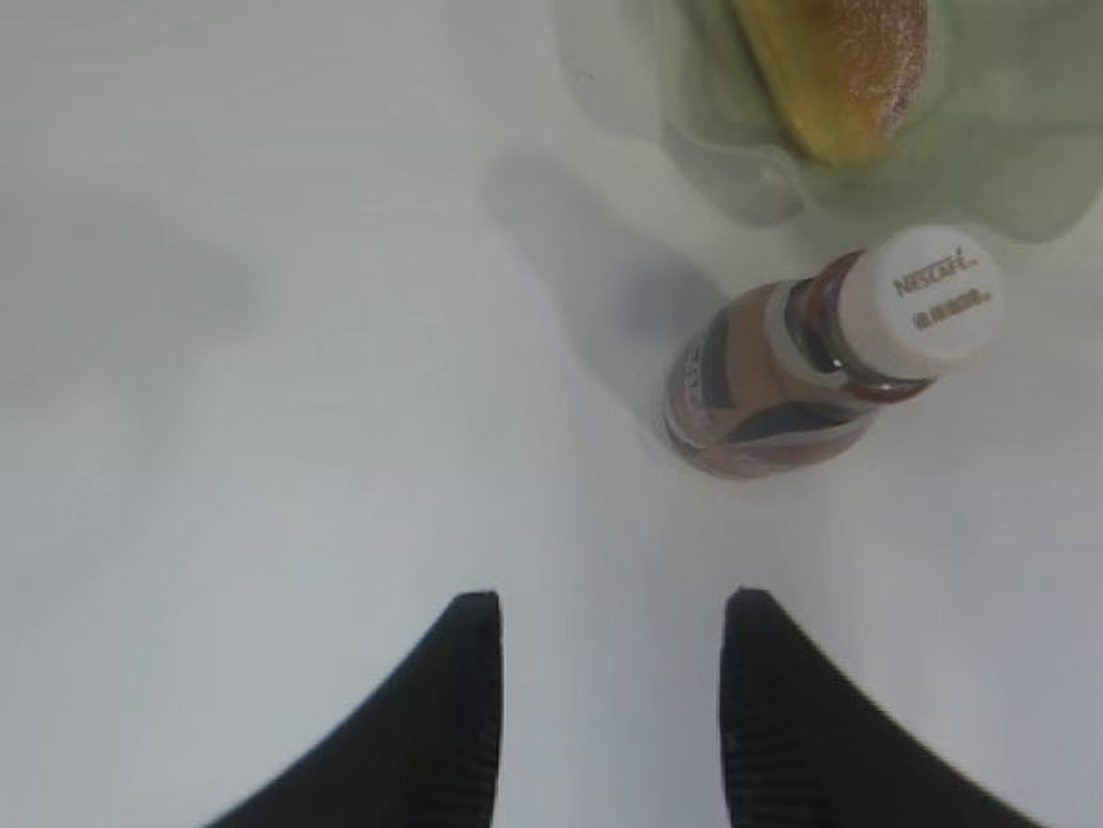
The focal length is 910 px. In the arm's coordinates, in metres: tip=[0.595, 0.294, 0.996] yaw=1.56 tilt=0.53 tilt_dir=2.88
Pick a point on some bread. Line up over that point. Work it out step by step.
Bread: at (841, 64)
Where the gripper would land: (515, 585)
Gap right in the picture ≈ 0.105 m
Gap up in the picture ≈ 0.183 m
Picture right, in the arm's axes = (cos(yaw), sin(yaw)) = (cos(1.56), sin(1.56)) = (0.011, 1.000)
Picture up, in the arm's axes = (-sin(yaw), cos(yaw)) = (-1.000, 0.011)
Move = gap right · picture right + gap up · picture up = 0.105 · (0.011, 1.000) + 0.183 · (-1.000, 0.011) = (-0.182, 0.107) m
Goal = tip + move = (0.595, 0.294) + (-0.182, 0.107) = (0.413, 0.401) m
Distance to move = √((-0.182)² + 0.107²) = 0.211 m
Lined up before the move (within 0.02 m)? 0.211 ≥ 0.02, so no
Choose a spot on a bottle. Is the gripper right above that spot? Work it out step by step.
Bottle: at (784, 382)
Where the gripper would land: (515, 585)
Gap right in the picture ≈ 0.063 m
Gap up in the picture ≈ 0.060 m
Picture right, in the arm's axes = (cos(yaw), sin(yaw)) = (cos(1.56), sin(1.56)) = (0.011, 1.000)
Picture up, in the arm's axes = (-sin(yaw), cos(yaw)) = (-1.000, 0.011)
Move = gap right · picture right + gap up · picture up = 0.063 · (0.011, 1.000) + 0.060 · (-1.000, 0.011) = (-0.059, 0.064) m
Goal = tip + move = (0.595, 0.294) + (-0.059, 0.064) = (0.536, 0.358) m
Distance to move = √((-0.059)² + 0.064²) = 0.087 m
Lined up (within 0.02 m)? 0.087 ≥ 0.02, so no
